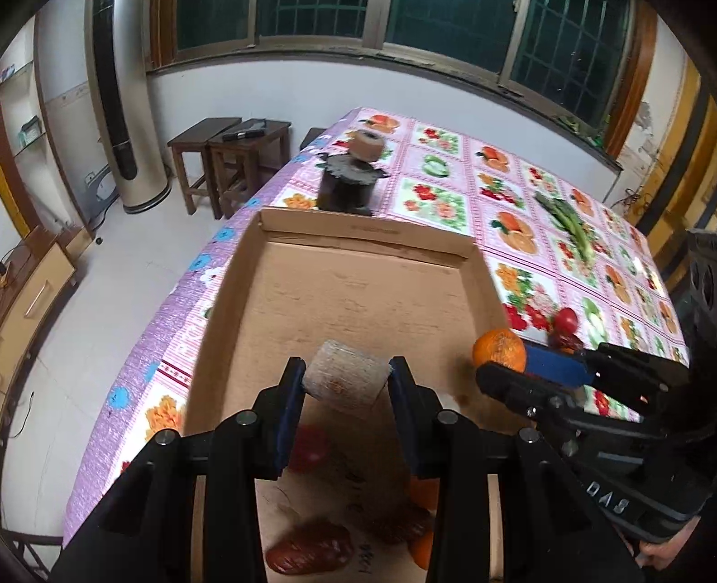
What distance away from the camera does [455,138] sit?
1.657 ft

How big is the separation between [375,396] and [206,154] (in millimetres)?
1361

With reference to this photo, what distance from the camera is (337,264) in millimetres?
245

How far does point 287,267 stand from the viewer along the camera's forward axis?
0.232 meters

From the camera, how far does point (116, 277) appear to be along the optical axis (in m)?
1.025

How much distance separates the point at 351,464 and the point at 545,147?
1.466 metres

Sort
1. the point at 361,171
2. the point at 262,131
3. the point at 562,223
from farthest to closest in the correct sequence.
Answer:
the point at 262,131
the point at 562,223
the point at 361,171

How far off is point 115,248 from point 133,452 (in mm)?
1638

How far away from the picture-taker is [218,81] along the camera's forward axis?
1.057m

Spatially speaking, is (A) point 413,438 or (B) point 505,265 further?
(B) point 505,265

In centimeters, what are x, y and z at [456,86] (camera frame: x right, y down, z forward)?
(43.8, -89.0, 92.4)

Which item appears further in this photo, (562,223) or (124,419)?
(562,223)

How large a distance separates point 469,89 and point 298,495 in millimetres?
1377

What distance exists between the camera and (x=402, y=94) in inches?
40.17

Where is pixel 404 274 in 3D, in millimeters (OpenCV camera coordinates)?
(42, -15, 252)

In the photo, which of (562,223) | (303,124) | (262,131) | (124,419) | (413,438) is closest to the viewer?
(413,438)

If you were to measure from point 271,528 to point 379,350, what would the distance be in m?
0.144

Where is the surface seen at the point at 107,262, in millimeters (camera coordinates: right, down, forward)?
(-1372, -164, 1065)

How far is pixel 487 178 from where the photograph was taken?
43.7 centimetres

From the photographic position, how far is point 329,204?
0.912ft

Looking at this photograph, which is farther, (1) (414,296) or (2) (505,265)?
(2) (505,265)

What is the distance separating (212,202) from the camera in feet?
4.172

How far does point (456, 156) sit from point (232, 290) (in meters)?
0.470
